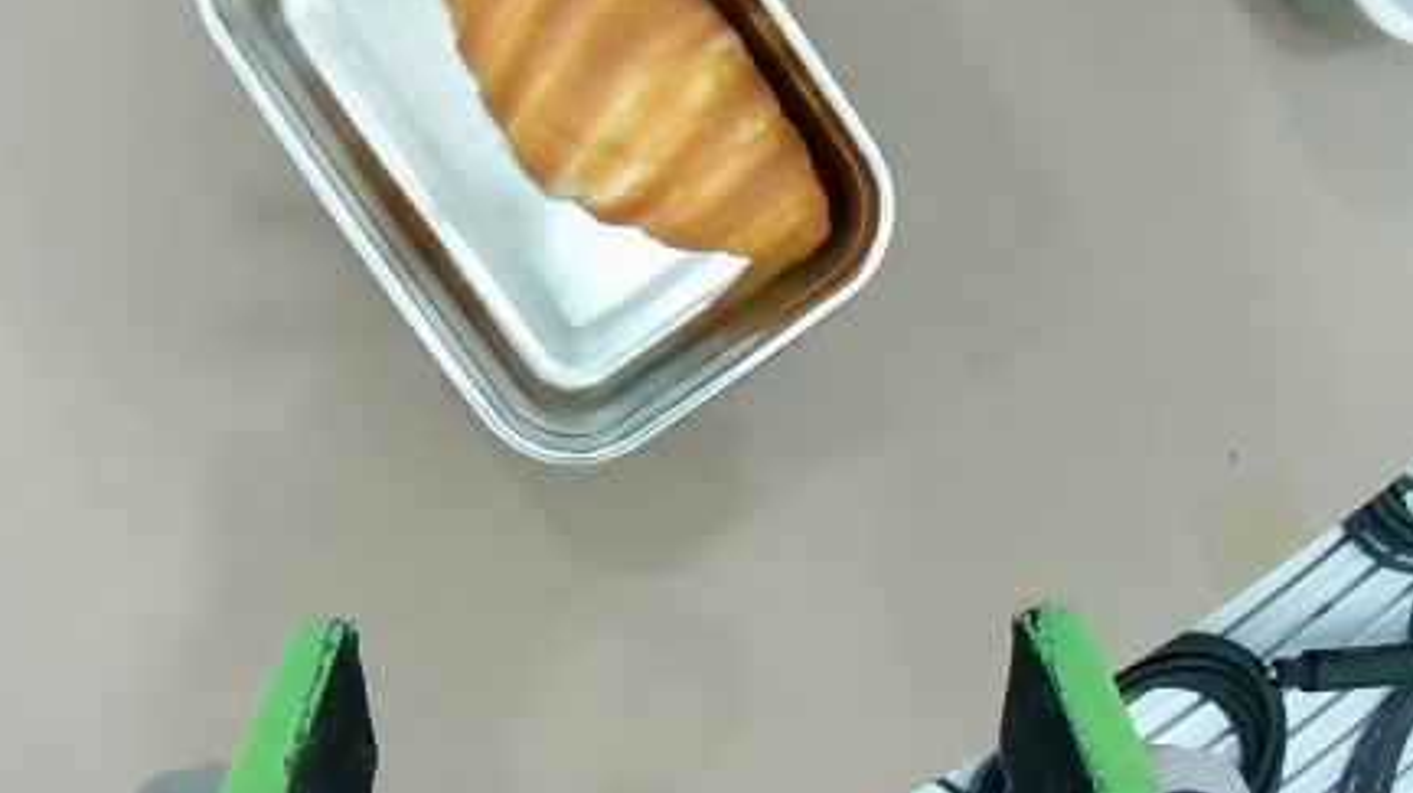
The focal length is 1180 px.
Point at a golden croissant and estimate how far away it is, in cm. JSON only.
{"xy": [618, 79], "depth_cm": 31.0}
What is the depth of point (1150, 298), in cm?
37.5
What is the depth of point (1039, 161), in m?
0.366
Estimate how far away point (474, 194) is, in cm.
35.7
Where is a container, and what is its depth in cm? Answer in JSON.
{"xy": [579, 334], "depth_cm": 36.5}
